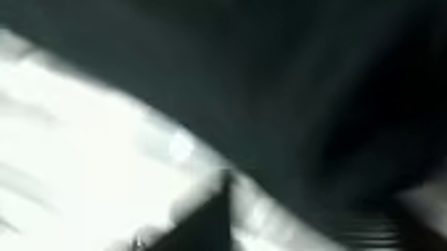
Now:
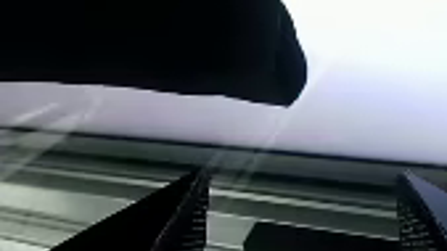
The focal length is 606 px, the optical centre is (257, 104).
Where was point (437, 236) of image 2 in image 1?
on the gripper
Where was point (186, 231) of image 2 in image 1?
on the gripper
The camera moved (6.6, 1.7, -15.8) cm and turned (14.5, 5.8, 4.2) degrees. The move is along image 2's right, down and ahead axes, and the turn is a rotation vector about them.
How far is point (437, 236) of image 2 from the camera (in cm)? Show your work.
Same point in image 1: it moves with the camera, so can't triangulate
Estimated depth ≈ 14.7 cm
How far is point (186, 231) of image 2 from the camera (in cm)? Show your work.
Same point in image 1: it moves with the camera, so can't triangulate
Estimated depth ≈ 15.3 cm
